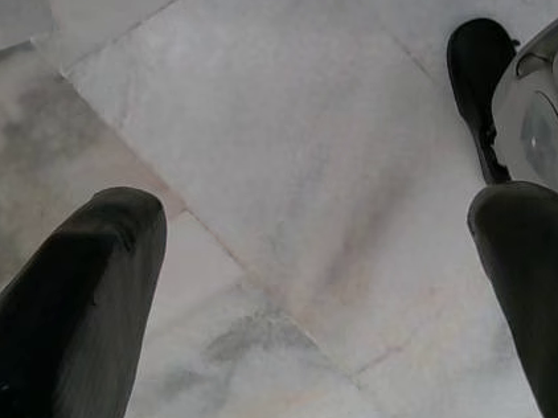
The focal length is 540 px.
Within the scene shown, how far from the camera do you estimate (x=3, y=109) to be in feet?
2.202

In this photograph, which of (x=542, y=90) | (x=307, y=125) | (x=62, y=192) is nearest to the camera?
(x=542, y=90)

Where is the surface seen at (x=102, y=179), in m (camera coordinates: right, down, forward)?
(-0.218, -0.037, 0.668)

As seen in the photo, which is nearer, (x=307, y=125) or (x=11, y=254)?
(x=307, y=125)

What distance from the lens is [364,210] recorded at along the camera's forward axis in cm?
62.2

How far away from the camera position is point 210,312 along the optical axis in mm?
689

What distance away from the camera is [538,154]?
0.302 metres

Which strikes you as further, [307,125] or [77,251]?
[307,125]

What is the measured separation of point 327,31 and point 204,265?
0.317m

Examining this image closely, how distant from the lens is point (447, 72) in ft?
1.858

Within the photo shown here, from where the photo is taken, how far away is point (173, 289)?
0.690 metres

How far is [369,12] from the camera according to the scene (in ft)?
1.848

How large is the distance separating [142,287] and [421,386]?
642 mm

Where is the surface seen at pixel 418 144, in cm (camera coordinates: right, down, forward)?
(15.6, -7.1, 59.2)

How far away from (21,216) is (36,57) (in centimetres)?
20.7

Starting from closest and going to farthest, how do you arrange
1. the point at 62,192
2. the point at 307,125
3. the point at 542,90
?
the point at 542,90
the point at 307,125
the point at 62,192

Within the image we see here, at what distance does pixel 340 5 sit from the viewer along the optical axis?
0.566m

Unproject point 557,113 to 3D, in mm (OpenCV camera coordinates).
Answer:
(133, -45, 249)

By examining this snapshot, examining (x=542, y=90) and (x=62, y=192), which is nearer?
(x=542, y=90)

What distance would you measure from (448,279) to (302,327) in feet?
0.612

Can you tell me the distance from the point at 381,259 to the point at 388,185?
0.089 m

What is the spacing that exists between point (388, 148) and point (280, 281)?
8.11 inches

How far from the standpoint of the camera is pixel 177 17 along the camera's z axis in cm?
59.7
